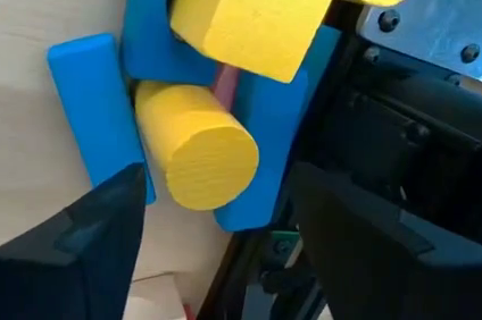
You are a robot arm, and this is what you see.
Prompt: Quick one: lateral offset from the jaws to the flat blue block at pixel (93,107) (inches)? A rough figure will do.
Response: Probably 2 inches to the left.

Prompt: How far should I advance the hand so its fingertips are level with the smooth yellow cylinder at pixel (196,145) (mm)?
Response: About 7 millimetres, forward only.

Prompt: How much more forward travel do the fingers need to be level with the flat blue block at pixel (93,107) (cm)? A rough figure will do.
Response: Close to 4 centimetres.

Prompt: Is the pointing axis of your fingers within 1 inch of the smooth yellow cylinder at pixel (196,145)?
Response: yes

